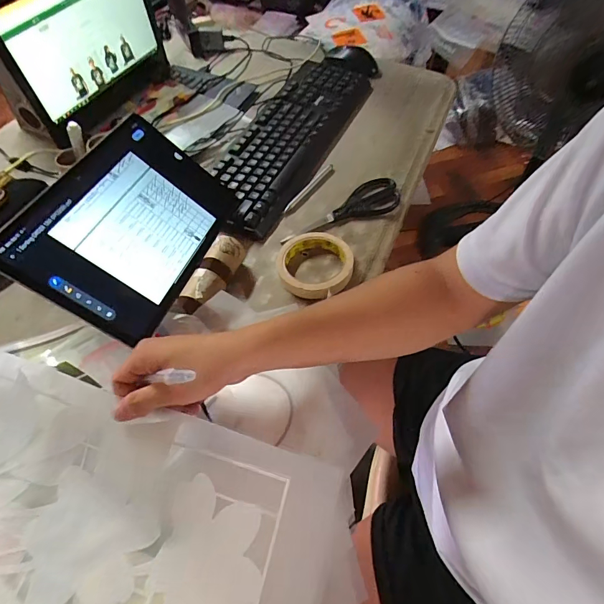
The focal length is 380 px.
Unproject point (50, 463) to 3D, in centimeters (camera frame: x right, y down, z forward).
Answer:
(-23.0, 14.8, 34.9)

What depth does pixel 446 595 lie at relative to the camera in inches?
19.60

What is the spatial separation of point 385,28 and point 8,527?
125.5 centimetres

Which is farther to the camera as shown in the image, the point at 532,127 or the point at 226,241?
the point at 532,127

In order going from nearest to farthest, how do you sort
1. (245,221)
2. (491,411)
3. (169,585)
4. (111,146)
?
1. (169,585)
2. (491,411)
3. (111,146)
4. (245,221)

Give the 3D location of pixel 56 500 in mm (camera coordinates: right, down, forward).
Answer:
(-216, 175, 335)

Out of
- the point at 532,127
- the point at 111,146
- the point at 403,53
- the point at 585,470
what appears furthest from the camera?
the point at 532,127

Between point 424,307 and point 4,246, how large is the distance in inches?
15.58

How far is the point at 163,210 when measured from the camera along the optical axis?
0.462m

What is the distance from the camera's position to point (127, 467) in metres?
0.331

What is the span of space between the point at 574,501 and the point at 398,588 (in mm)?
368

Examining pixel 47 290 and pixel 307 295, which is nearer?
pixel 47 290

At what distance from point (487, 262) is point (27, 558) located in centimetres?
45.7

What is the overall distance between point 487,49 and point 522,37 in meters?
0.946

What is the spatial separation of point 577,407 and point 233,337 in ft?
0.851

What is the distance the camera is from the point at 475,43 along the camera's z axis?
5.820ft

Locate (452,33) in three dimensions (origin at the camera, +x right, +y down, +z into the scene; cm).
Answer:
(74.5, -132.9, 188.7)

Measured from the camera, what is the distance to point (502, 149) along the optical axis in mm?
1865

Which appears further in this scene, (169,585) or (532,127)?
(532,127)

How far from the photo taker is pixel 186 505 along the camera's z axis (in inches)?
12.49

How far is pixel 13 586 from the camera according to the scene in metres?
0.308

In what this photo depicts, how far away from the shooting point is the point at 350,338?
1.172ft

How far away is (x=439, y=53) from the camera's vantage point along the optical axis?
6.111ft
